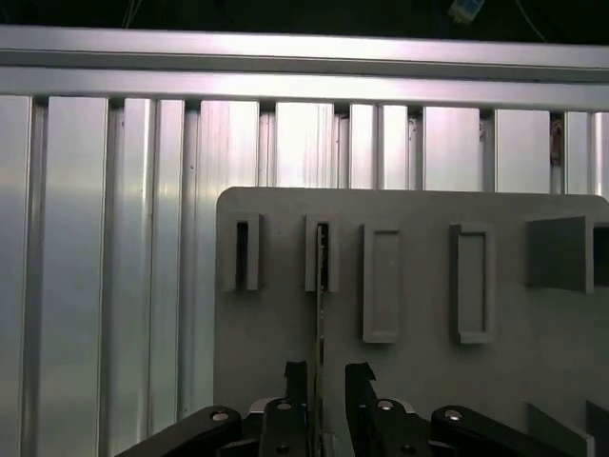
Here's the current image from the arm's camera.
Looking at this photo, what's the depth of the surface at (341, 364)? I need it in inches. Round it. 7
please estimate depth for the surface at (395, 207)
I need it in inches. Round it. 8
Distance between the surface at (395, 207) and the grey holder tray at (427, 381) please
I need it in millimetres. 90
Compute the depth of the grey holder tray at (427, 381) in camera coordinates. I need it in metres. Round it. 0.19
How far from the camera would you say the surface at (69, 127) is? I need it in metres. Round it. 0.20
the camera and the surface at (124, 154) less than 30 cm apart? yes
